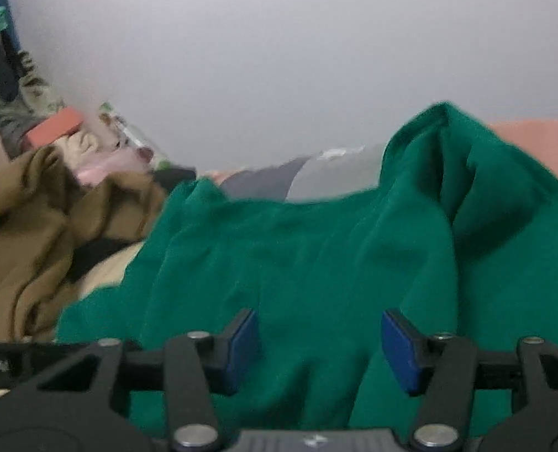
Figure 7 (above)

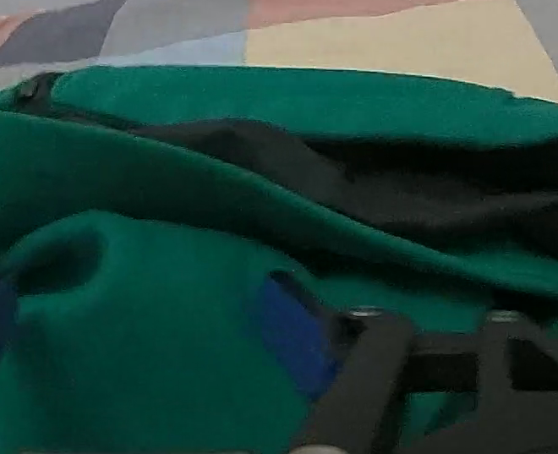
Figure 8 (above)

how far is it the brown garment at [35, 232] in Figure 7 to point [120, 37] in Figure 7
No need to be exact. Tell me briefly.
Close to 5 feet.

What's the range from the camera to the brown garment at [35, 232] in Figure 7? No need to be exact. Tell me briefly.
Its depth is about 2 feet.

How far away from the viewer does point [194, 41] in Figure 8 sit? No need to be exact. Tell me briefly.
Estimated at 2 feet.

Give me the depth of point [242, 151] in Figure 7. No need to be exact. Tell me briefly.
Close to 6 feet.

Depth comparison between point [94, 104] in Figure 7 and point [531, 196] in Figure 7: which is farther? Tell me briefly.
Point [94, 104] in Figure 7.

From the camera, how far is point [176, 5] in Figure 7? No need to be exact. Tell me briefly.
5 feet, roughly.

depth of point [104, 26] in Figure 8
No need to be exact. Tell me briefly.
It's 2 feet away.

